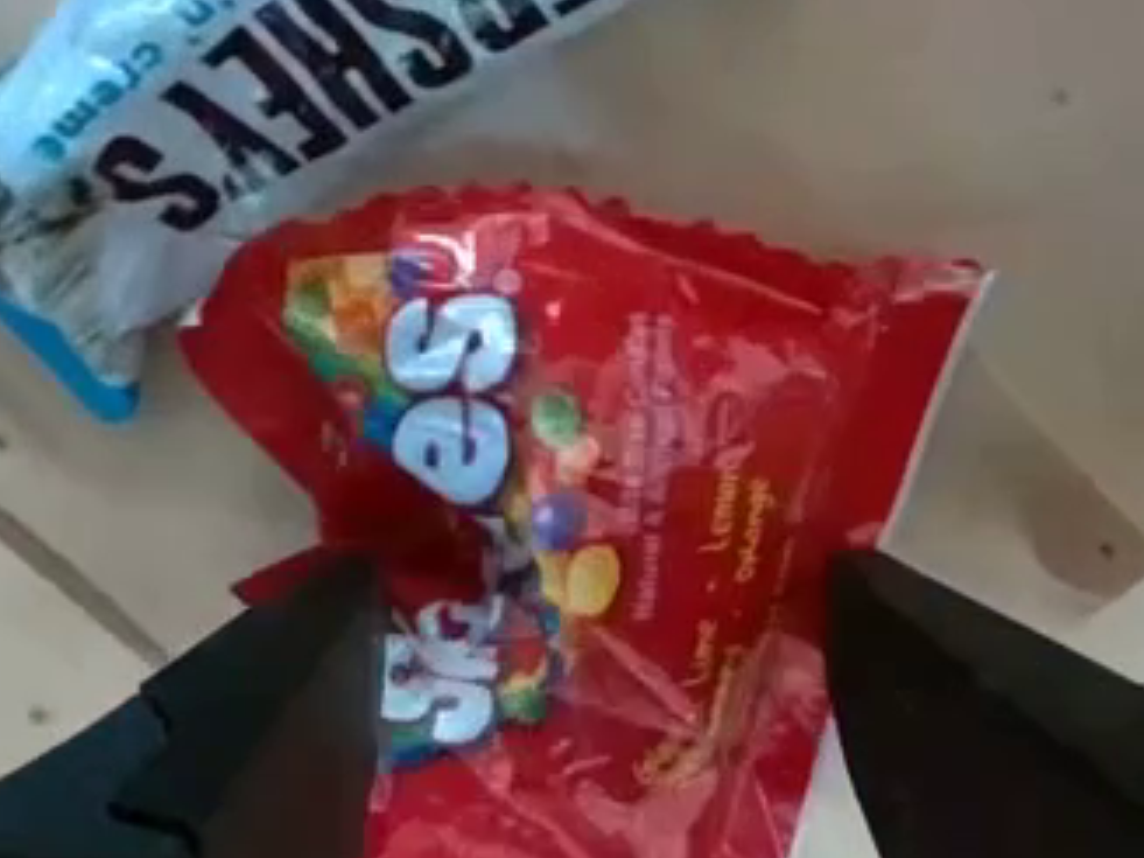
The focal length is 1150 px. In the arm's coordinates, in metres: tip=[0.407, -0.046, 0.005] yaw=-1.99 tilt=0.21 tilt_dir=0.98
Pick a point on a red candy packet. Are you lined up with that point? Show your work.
Red candy packet: at (582, 400)
Going straight down, the gripper lands at: (636, 611)
Offset right in the image ≈ -0.004 m
Offset up in the image ≈ 0.023 m
Image right, in the arm's axes = (cos(yaw), sin(yaw)) = (cos(-1.99), sin(-1.99)) = (-0.407, -0.913)
Image up, in the arm's axes = (-sin(yaw), cos(yaw)) = (0.913, -0.407)
Move = offset right × image right + offset up × image up = -0.004 × (-0.407, -0.913) + 0.023 × (0.913, -0.407) = (0.023, -0.006) m
New position = tip + move = (0.407, -0.046) + (0.023, -0.006) = (0.430, -0.052) m
Length of the move = √(0.023² + (-0.006)²) = 0.024 m
Lined up (within 0.02 m)? 0.024 ≥ 0.02, so no
